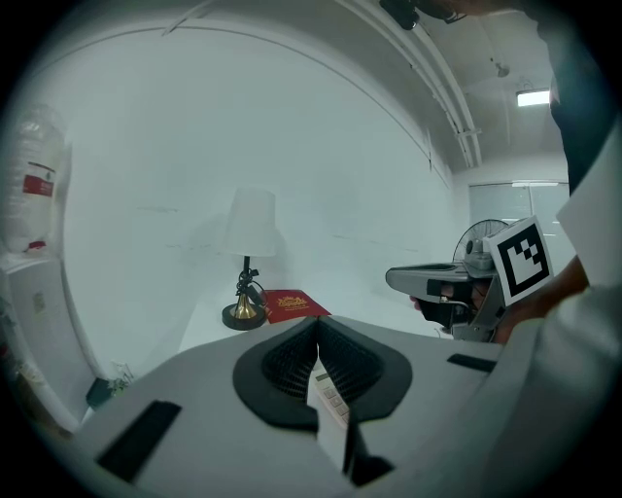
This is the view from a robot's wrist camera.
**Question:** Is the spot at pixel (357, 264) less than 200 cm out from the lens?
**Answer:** yes

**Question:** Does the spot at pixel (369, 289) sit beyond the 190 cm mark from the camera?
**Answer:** no

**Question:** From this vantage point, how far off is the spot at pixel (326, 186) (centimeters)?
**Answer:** 65.3 cm

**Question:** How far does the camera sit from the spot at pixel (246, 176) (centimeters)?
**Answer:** 48.6 cm

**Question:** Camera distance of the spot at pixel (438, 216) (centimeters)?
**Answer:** 143.1 cm

